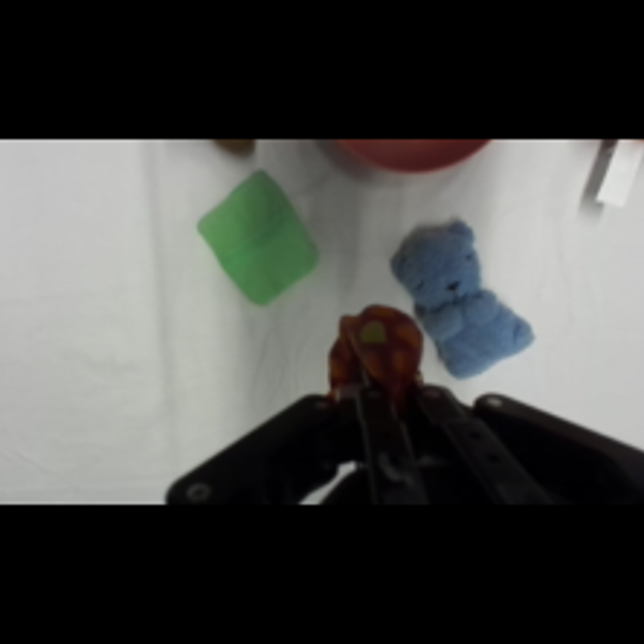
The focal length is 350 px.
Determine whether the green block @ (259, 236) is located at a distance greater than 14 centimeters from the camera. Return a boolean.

true

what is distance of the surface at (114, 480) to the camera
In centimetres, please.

38.5

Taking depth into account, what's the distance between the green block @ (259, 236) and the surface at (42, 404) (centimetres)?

28.9

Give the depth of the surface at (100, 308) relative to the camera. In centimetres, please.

34.1

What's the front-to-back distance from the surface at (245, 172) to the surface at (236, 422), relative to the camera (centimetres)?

5.8

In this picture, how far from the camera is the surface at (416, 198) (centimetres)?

33.8

